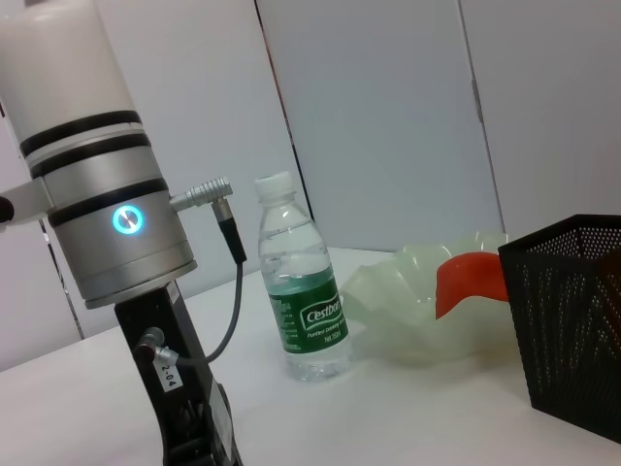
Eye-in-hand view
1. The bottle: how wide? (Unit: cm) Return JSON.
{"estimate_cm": 5.9}
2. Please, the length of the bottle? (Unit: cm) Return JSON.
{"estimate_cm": 17.6}
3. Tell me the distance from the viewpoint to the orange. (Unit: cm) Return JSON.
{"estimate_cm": 47.3}
